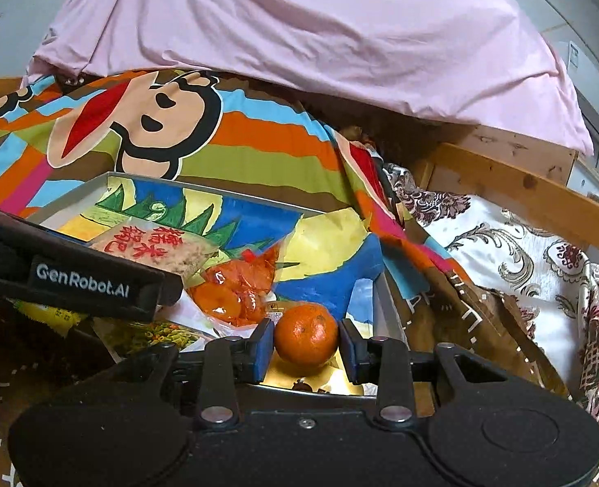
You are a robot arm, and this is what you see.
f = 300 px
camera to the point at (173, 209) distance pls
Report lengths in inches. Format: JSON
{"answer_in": 13.7}
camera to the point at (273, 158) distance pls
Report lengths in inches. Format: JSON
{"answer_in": 18.3}
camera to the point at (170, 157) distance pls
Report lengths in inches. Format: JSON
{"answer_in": 16.8}
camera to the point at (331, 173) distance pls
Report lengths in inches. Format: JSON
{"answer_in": 19.1}
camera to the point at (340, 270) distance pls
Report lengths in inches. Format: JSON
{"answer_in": 12.2}
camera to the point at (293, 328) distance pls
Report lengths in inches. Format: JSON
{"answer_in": 5.2}
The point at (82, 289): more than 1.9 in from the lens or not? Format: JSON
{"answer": true}
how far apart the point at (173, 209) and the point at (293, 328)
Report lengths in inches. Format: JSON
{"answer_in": 10.8}
